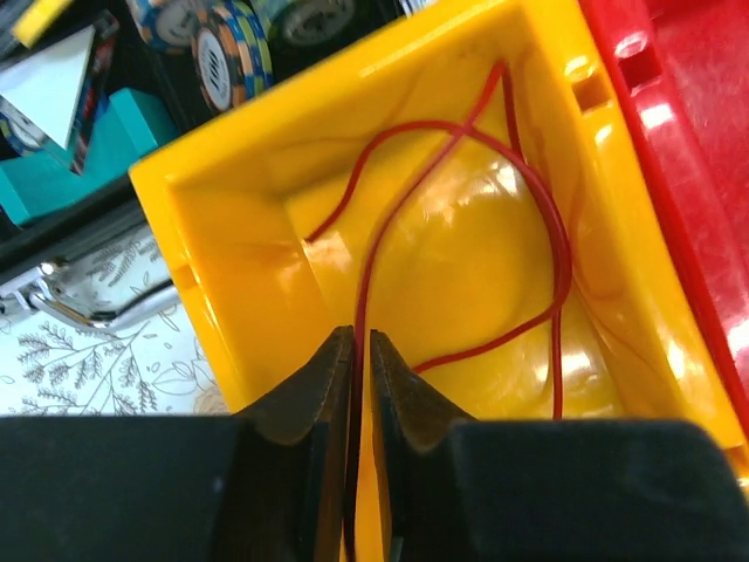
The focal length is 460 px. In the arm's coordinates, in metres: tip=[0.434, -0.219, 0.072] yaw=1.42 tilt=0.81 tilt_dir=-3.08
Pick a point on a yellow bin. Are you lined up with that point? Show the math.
Yellow bin: pixel (235, 196)
Going straight down, the gripper lands at: (386, 318)
Offset right in the image ≈ -0.045 m
Offset up in the image ≈ 0.048 m
Image right, in the arm's axes = (cos(yaw), sin(yaw)) = (cos(1.42), sin(1.42)) = (0.150, 0.989)
Image up, in the arm's axes = (-sin(yaw), cos(yaw)) = (-0.989, 0.150)
Move = offset right · image right + offset up · image up = -0.045 · (0.150, 0.989) + 0.048 · (-0.989, 0.150) = (-0.054, -0.037) m
Target = tip + move = (0.434, -0.219) + (-0.054, -0.037) = (0.380, -0.256) m
Length of the move = √((-0.054)² + (-0.037)²) = 0.065 m
Lined up (within 0.02 m)? 0.065 ≥ 0.02, so no
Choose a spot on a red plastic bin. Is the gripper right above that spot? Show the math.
Red plastic bin: pixel (695, 193)
Going straight down, the gripper lands at: (386, 318)
Offset right in the image ≈ 0.081 m
Offset up in the image ≈ 0.043 m
Image right, in the arm's axes = (cos(yaw), sin(yaw)) = (cos(1.42), sin(1.42)) = (0.150, 0.989)
Image up, in the arm's axes = (-sin(yaw), cos(yaw)) = (-0.989, 0.150)
Move = offset right · image right + offset up · image up = 0.081 · (0.150, 0.989) + 0.043 · (-0.989, 0.150) = (-0.030, 0.087) m
Target = tip + move = (0.434, -0.219) + (-0.030, 0.087) = (0.404, -0.132) m
Length of the move = √((-0.030)² + 0.087²) = 0.092 m
Lined up (within 0.02 m)? 0.092 ≥ 0.02, so no
